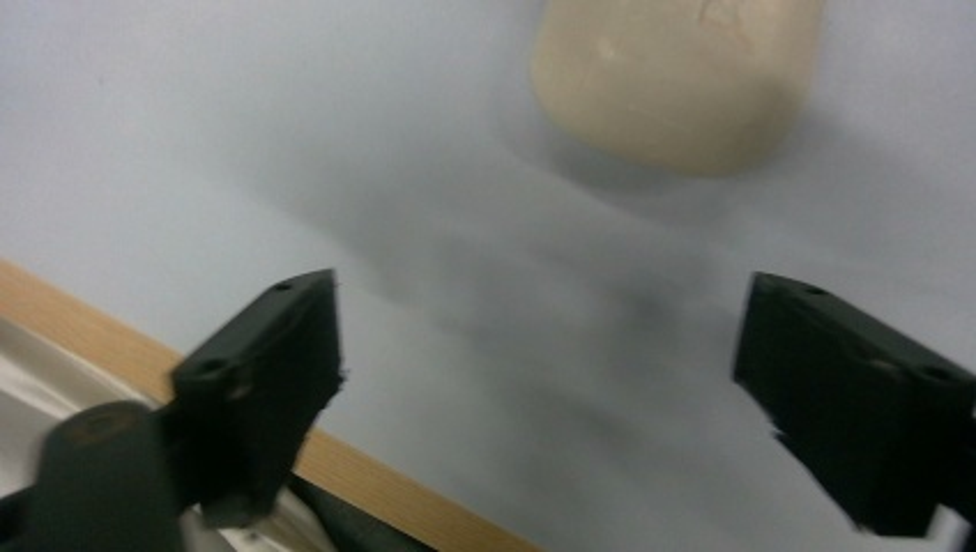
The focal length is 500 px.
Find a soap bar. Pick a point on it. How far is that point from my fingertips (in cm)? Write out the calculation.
Where the fingertips would meet: at (526, 304), depth ≈ 11.2 cm
Soap bar: at (677, 74), depth ≈ 8.4 cm
Ahead = object depth - fingertip depth = 8.4 - 11.2 = -2.8 cm
Right of the fingertips ≈ 2.3 cm
Down from the fingertips ≈ -4.0 cm
Straight-line distance = √(ahead² + right² + down²) = √((-2.8)² + 2.3² + (-4.0)²) = 5.4 cm
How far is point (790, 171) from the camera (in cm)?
11.4
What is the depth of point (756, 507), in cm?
13.1
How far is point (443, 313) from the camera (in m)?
0.130
